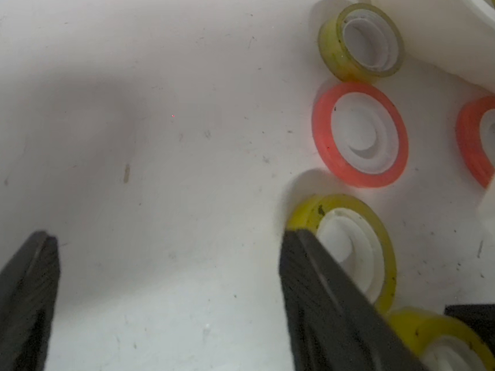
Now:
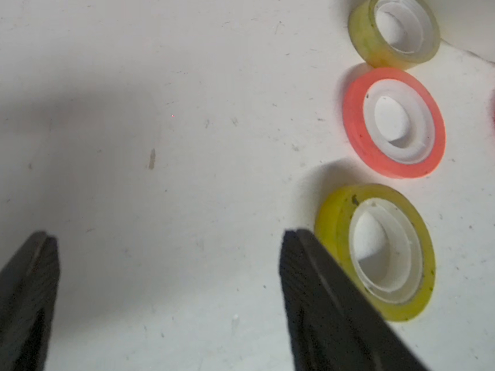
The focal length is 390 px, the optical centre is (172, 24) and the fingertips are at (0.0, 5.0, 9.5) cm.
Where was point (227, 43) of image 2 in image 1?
[201, 58]
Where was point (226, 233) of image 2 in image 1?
[198, 245]
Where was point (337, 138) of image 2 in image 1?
[306, 150]
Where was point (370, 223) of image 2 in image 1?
[336, 232]
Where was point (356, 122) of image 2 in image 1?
[324, 134]
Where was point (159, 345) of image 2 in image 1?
[131, 357]
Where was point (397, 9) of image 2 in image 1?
[363, 25]
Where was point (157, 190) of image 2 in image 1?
[132, 203]
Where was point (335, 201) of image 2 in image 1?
[302, 212]
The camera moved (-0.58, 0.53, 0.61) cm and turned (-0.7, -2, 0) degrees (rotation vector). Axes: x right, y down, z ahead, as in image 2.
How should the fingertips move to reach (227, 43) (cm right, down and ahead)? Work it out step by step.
Same point in image 1: (201, 58)
Lens distortion: small
Corrected for the turn = (201, 58) rotated by (0.7, 2, 0) degrees = (215, 53)
Shift in x = 215 - 227 = -12 px
Pixels from centre = 215 - 172 = 43 px
Depth = (focal length * move right - pixels from centre * move ahead) / shift = (390 * (-0.58) - 43 * 0.61) / (-12) = (-226.2 - 26.23) / (-12) = -252.43 / (-12) = 21.0 cm
Right of the camera = (x - centre x) * depth / focal length = (227 - 172) * 21.0 / 390 = 3.0 cm
Down from the camera = (y - centre y) * depth / focal length = (43 - 24) * 21.0 / 390 = 1.0 cm
Offset = (right, down, depth) - fingertips = (3.0, 1.0, 21.0) - (0.0, 5.0, 9.5) = (3.0, -4.0, 11.5) cm
Between the fingers? no
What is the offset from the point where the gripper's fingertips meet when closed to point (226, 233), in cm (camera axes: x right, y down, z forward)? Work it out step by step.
Same point in image 1: (198, 245)
Lens distortion: small
Corrected for the turn = (198, 245) rotated by (0.7, 2, 0) degrees = (211, 239)
Shift in x = 211 - 226 = -15 px
Pixels from centre = 211 - 172 = 39 px
Depth = (focal length * move right - pixels from centre * move ahead) / shift = (390 * (-0.58) - 39 * 0.61) / (-15) = (-226.2 - 23.79) / (-15) = -249.99 / (-15) = 16.7 cm
Right of the camera: about 2.3 cm
Down from the camera: about 8.4 cm
Offset = (right, down, depth) - fingertips = (2.3, 8.4, 16.7) - (0.0, 5.0, 9.5) = (2.3, 3.4, 7.2) cm
Between the fingers? no
